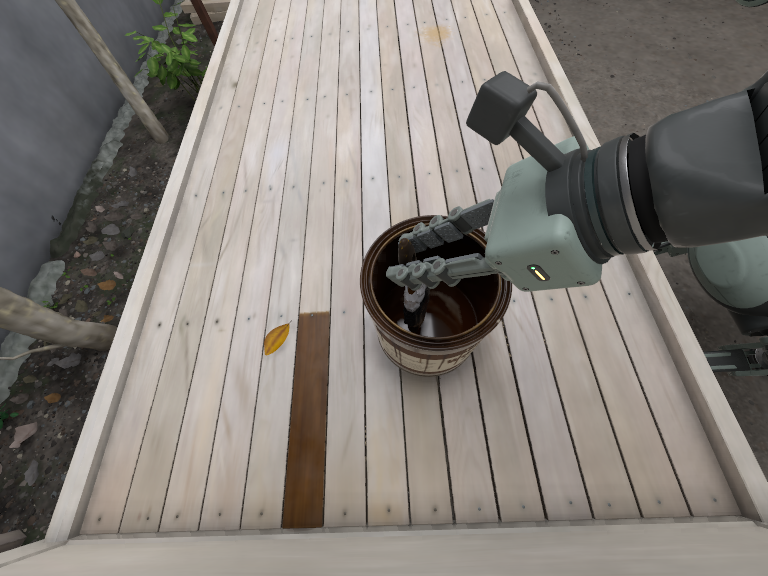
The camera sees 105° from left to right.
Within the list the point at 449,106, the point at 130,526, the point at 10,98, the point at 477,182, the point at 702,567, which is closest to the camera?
the point at 702,567

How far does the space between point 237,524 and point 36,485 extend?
1.04 metres

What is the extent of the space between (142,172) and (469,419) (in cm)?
182.5

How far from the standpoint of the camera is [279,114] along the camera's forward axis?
2.516ft

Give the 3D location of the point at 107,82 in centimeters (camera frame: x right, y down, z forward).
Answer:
(-149.5, -111.1, 159.7)

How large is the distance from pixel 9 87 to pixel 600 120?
2491mm

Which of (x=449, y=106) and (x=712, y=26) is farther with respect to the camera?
(x=712, y=26)

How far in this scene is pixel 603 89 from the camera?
4.705ft

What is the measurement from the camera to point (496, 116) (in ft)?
0.50

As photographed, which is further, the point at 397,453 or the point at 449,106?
the point at 449,106

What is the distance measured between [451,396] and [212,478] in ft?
1.22

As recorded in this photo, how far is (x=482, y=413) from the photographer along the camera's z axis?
17.46 inches

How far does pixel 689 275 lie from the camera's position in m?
1.01

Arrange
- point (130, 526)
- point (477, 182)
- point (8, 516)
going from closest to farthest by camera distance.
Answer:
point (130, 526) < point (477, 182) < point (8, 516)

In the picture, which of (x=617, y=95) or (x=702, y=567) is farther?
(x=617, y=95)

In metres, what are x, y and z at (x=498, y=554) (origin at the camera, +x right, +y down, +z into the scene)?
(0.118, 0.275, 0.304)

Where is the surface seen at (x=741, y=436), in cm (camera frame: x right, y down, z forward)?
(46.4, 19.3, 38.3)

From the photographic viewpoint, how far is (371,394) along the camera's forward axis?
463 mm

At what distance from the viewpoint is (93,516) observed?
42.5cm

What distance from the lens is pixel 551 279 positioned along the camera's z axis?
0.18 meters

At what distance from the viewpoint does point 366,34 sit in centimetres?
89.1

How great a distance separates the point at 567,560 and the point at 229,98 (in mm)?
1121

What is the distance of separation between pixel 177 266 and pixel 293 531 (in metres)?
0.51
